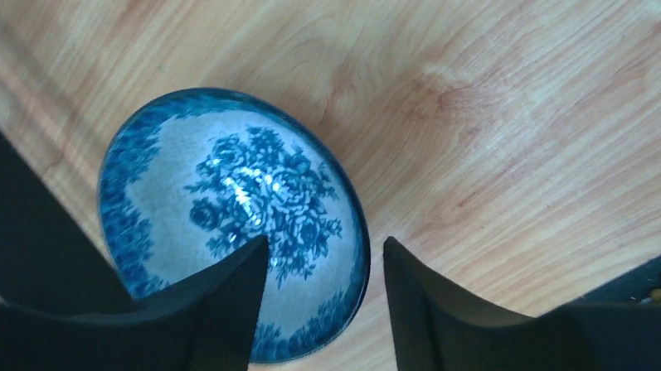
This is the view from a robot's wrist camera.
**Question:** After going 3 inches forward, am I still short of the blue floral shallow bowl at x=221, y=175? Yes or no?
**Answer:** No

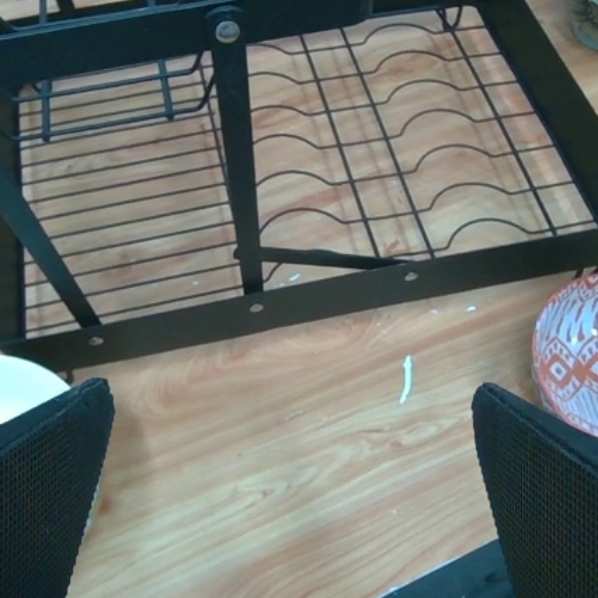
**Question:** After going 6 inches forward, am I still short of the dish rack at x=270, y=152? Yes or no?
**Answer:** Yes

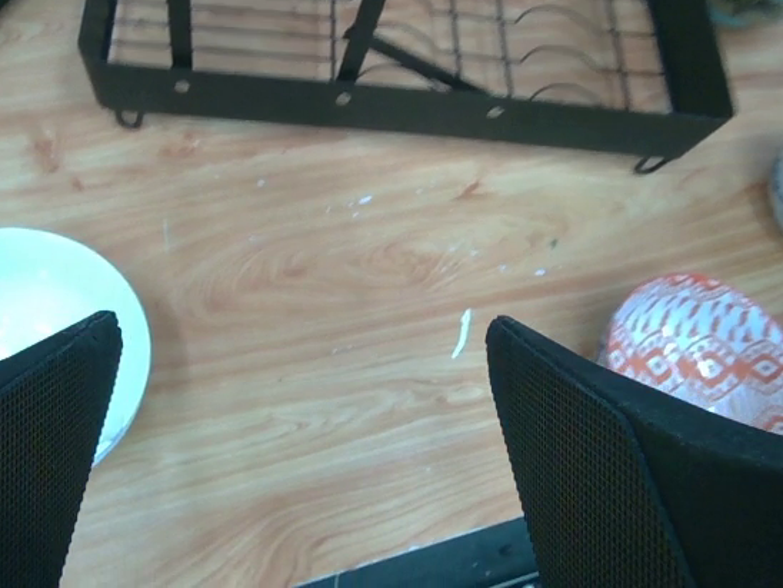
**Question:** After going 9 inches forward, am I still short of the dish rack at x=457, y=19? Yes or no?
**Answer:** Yes

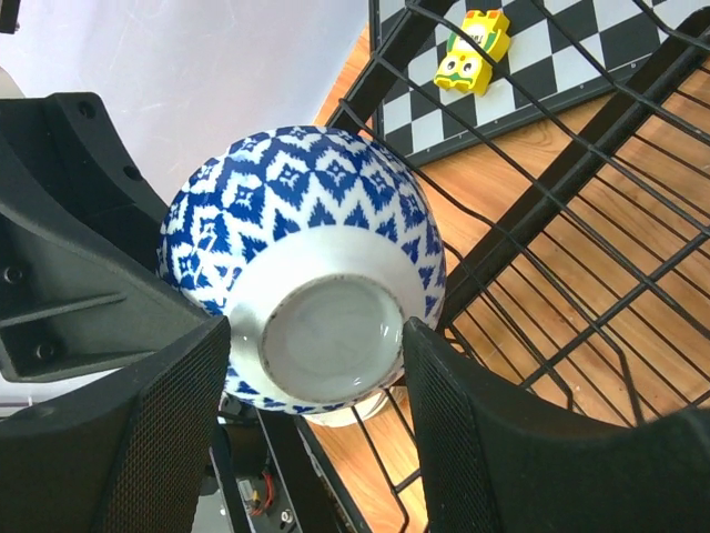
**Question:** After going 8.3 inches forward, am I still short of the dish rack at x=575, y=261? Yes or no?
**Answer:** No

